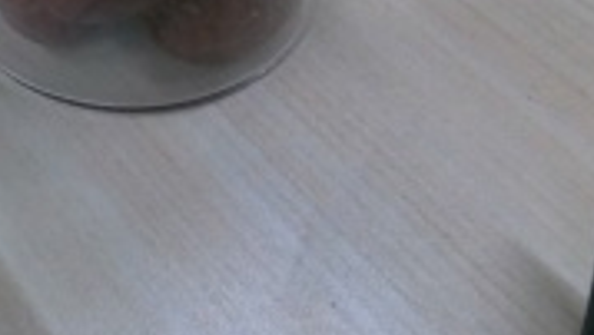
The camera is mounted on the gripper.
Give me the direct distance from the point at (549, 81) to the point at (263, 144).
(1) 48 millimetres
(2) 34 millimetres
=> 1
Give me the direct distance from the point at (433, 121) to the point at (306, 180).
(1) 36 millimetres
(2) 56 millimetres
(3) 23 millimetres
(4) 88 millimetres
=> 3
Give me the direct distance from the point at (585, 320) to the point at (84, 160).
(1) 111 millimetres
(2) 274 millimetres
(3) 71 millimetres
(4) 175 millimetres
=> 3
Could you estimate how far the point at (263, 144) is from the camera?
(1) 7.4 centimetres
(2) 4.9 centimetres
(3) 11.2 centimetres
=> 3
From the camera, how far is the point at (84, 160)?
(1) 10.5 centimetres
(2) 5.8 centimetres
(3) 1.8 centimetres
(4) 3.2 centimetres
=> 1
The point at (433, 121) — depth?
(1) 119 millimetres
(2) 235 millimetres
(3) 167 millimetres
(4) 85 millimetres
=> 1
